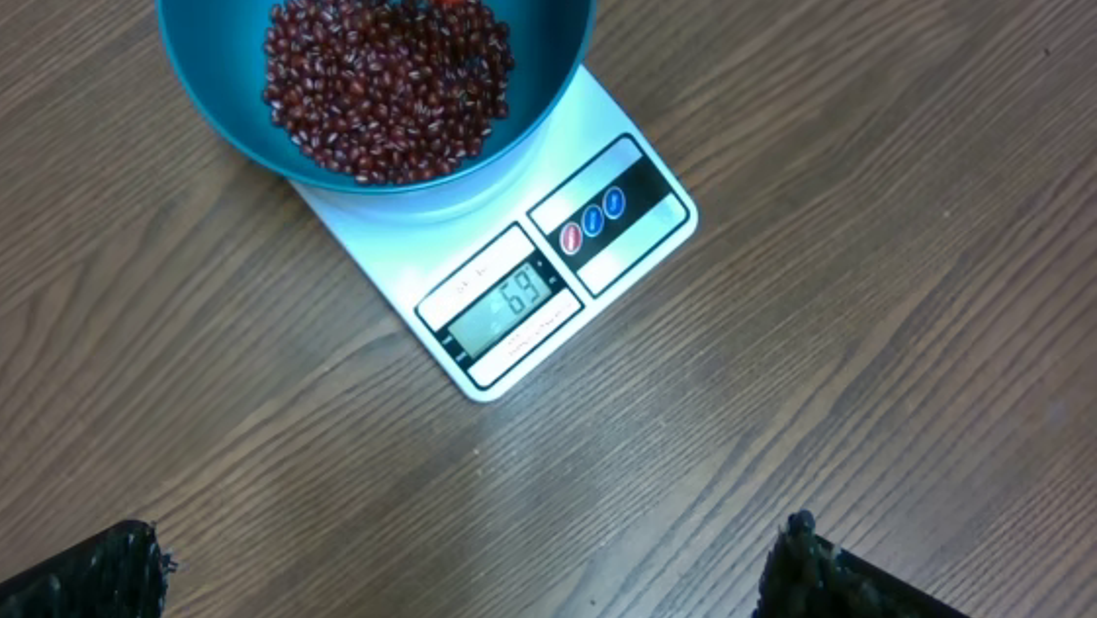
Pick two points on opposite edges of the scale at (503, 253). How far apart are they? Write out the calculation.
True size ≈ 15.1 cm
Edge pixels: (388, 298), (619, 108)
Apparent size = √((619 − 388)² + (298 − 108)²) = 299 px
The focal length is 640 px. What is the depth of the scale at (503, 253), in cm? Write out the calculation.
Depth = focal length × true size ÷ apparent size = 640 × 15.1 ÷ 299 = 32.3 cm
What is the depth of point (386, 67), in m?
0.292
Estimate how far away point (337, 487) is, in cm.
32.4
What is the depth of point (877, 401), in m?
0.336
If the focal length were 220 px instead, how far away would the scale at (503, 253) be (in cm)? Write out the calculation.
Depth = focal length × true size ÷ apparent size = 220 × 15.1 ÷ 299 = 11.1 cm
